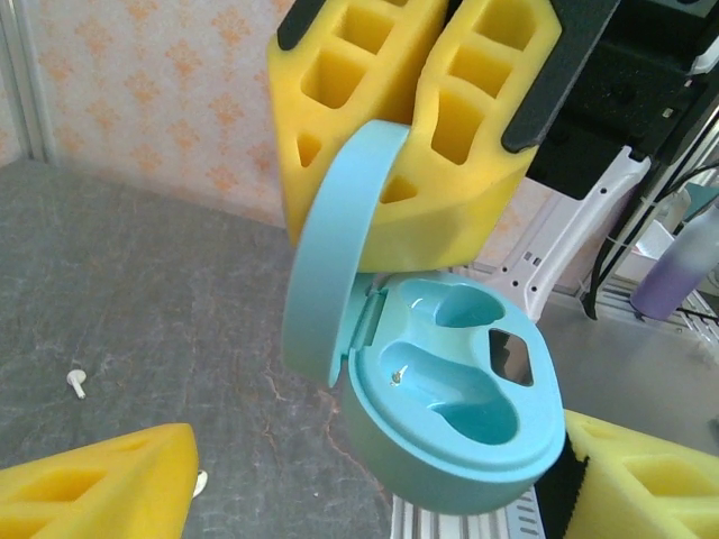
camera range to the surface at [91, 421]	42 centimeters
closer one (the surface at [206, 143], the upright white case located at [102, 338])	not visible
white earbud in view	yes
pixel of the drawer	not in view
